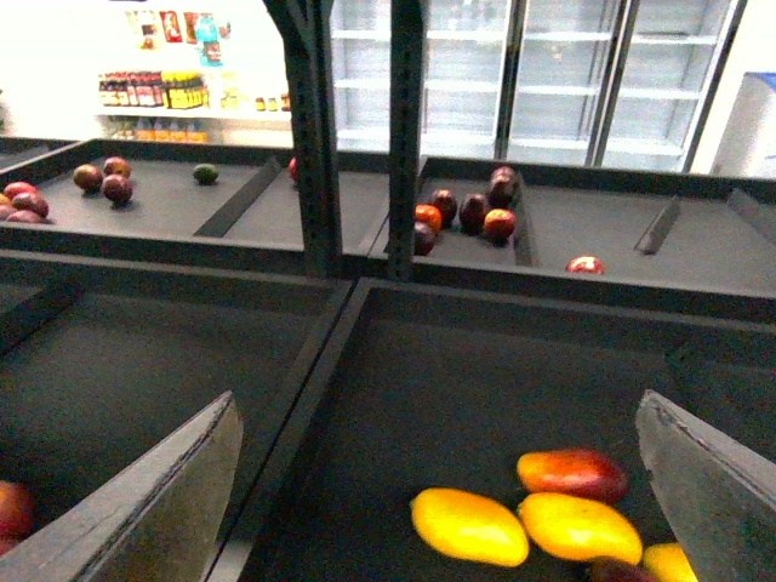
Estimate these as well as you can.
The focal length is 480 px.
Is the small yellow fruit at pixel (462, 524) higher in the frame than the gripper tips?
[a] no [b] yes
[a] no
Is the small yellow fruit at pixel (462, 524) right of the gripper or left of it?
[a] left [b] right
[b] right
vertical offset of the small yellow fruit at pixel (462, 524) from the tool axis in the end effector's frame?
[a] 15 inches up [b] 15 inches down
[b] 15 inches down
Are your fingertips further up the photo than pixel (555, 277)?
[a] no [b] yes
[a] no
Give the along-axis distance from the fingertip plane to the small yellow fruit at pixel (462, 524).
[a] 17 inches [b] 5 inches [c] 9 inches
[c] 9 inches
